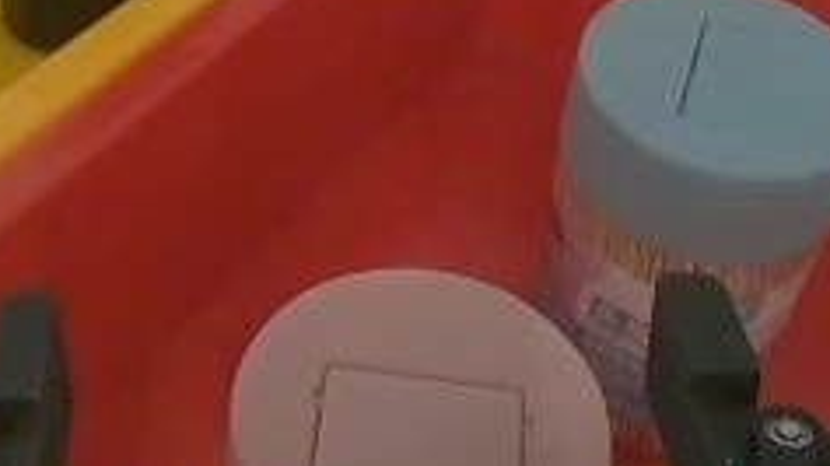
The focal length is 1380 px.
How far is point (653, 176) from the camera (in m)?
0.219
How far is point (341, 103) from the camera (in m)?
0.300
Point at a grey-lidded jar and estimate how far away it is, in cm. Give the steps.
Location: (723, 103)
Edges: (561, 166), (809, 261)
Apparent span = √((809 − 561)² + (261 − 166)²) = 266 px
Physical span ≈ 4.4 cm
Distance from the camera = focal length × physical span ÷ apparent span = 1380 × 4.4 ÷ 266 = 22.8 cm
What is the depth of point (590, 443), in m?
0.174
